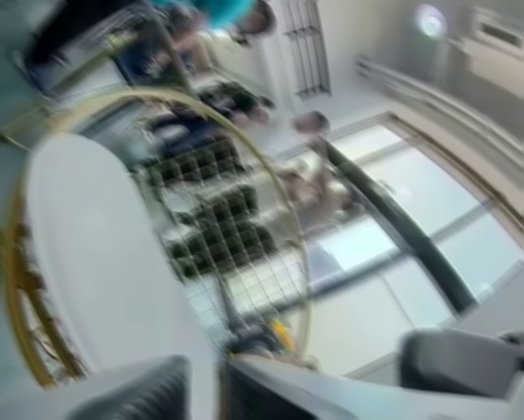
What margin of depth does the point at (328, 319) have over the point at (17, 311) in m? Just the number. 2.28
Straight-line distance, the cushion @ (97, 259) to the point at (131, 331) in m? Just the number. 0.08
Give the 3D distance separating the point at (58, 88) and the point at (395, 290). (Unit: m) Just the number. 3.37
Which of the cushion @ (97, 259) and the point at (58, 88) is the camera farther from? point at (58, 88)
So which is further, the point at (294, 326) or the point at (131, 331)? point at (294, 326)
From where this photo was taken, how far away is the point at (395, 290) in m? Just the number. 2.49
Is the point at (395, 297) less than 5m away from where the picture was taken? Yes
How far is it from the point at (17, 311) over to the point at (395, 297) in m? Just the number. 3.00
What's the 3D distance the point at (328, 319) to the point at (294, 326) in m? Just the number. 0.37
